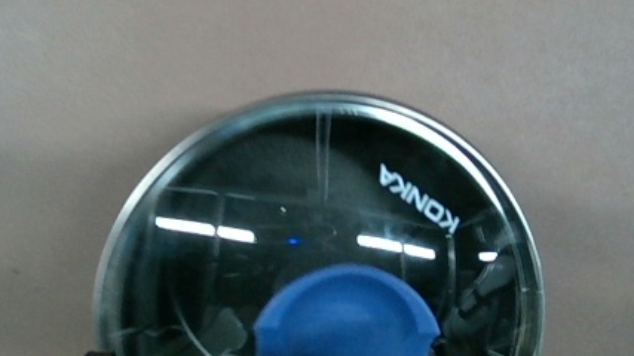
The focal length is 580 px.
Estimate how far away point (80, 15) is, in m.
0.286
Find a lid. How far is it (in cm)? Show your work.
Position in the image: (305, 184)
Edge pixels: (97, 307), (542, 307)
Size in pixels = 542 - 97 = 445 px
Physical size: about 16.9 cm
Distance = focal length * physical size / size in pixels = 580 * 16.9 / 445 = 22.0 cm
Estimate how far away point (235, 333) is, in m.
0.214
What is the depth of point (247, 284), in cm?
21.5
